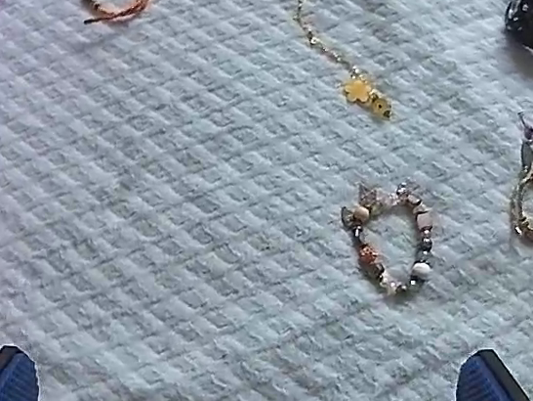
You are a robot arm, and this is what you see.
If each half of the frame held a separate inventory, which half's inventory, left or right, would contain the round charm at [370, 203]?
right
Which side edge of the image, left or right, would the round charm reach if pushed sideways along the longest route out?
left
